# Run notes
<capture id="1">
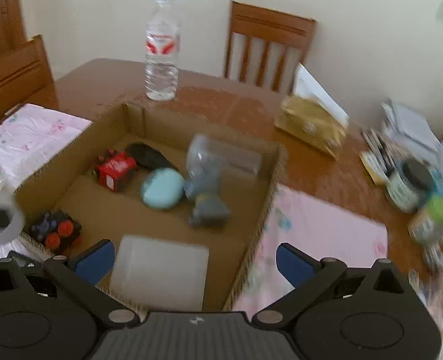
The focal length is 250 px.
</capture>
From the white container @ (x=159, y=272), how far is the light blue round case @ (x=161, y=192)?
10.9 centimetres
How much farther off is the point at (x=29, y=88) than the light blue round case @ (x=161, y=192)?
20.3 centimetres
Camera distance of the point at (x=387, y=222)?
34.6 centimetres
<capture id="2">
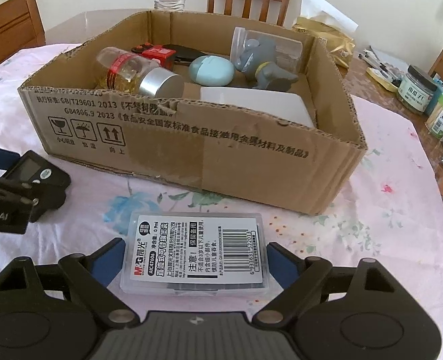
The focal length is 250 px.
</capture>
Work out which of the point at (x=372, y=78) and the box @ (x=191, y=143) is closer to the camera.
the box @ (x=191, y=143)
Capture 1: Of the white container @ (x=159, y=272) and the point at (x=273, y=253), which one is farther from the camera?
the point at (x=273, y=253)
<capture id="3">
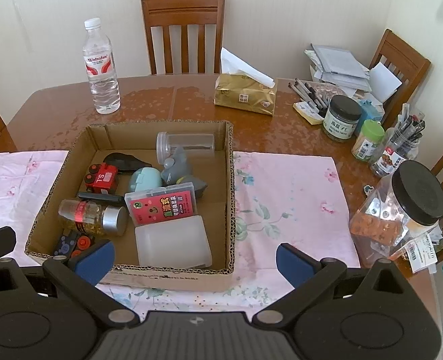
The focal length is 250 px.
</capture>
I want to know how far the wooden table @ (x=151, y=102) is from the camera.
54.4 centimetres
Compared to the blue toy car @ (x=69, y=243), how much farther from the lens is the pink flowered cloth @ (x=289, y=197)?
11.8 centimetres
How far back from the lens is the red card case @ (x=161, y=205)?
30.9 centimetres
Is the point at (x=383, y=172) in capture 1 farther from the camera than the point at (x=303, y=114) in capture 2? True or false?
true
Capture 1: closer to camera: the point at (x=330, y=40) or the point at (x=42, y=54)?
the point at (x=42, y=54)
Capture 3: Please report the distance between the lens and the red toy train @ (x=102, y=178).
34.3 centimetres
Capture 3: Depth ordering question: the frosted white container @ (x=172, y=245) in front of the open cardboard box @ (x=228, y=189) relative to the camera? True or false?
true
